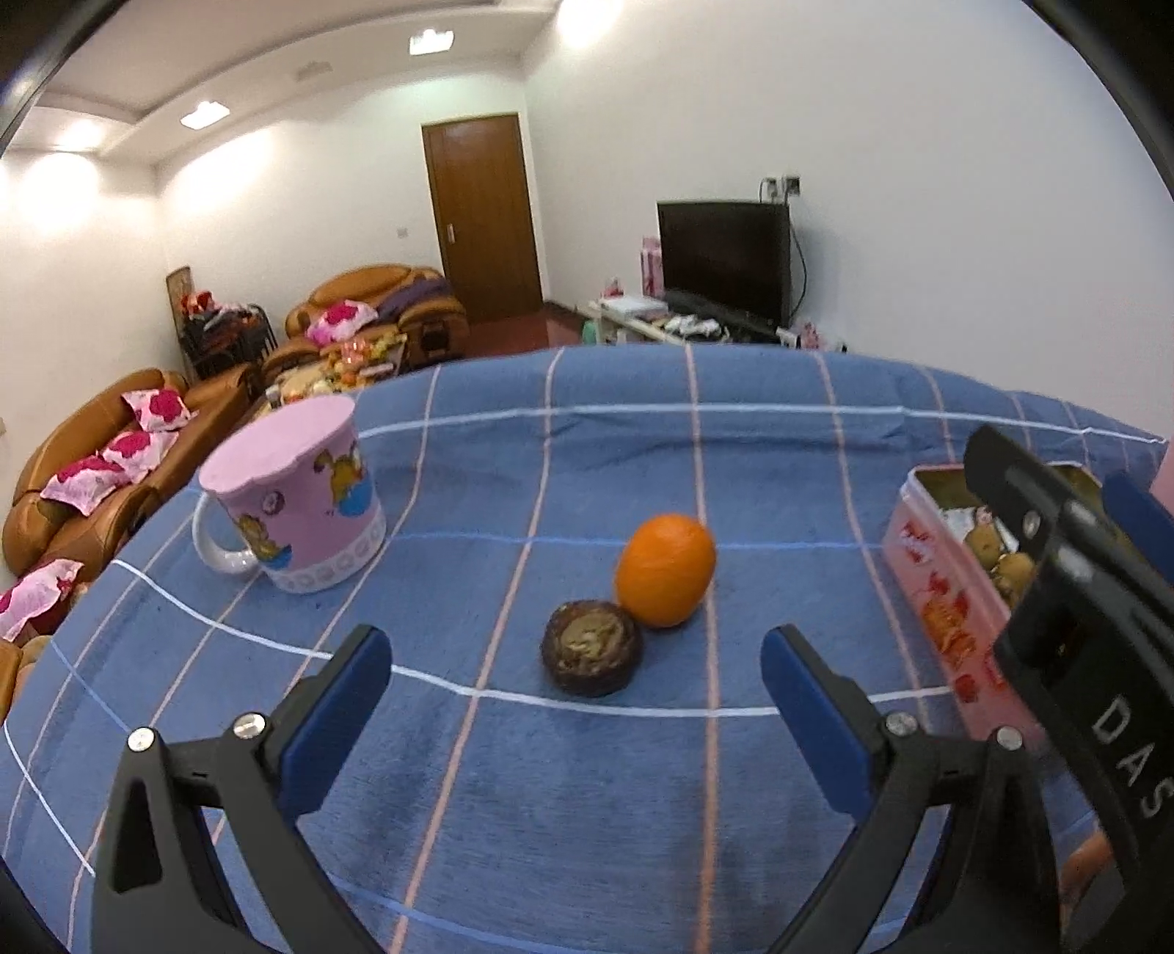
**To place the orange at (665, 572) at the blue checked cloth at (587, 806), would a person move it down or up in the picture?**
down

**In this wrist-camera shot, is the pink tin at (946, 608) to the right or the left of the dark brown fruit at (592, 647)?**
right

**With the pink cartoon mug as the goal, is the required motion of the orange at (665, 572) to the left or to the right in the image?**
left

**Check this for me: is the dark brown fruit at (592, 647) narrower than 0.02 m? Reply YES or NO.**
NO

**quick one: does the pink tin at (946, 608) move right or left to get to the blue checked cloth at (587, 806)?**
left

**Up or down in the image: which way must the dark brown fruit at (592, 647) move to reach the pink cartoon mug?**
up

